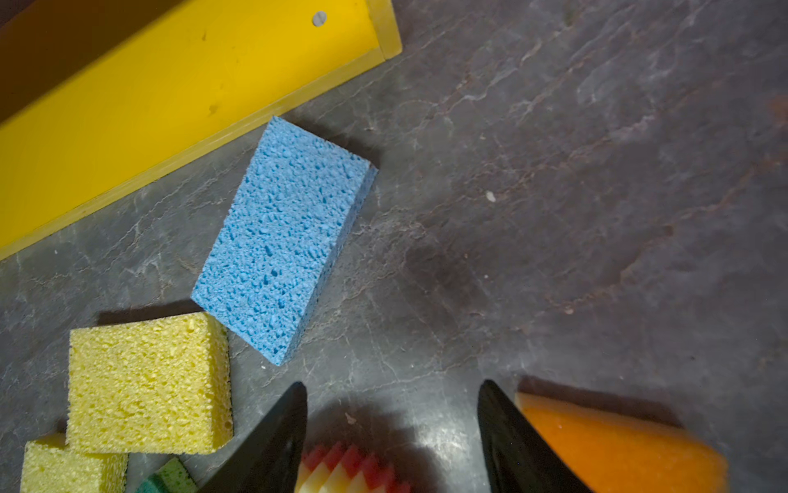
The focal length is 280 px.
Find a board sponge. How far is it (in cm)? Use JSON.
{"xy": [149, 372], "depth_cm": 17.6}
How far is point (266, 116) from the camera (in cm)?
18.4
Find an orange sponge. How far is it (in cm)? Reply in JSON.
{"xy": [625, 454], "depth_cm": 10.9}
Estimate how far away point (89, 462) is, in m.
0.181
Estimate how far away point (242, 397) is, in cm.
17.5
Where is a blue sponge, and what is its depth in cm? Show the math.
Position in the image: (305, 185)
Endpoints: (236, 333), (326, 141)
Span in the image = √((326 − 236)² + (333 − 141)²) = 212 px
Physical span ≈ 11.9 cm
Depth = focal length × physical span / span in the image = 280 × 11.9 / 212 = 15.7 cm
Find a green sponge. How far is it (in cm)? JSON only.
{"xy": [173, 469], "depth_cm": 17.6}
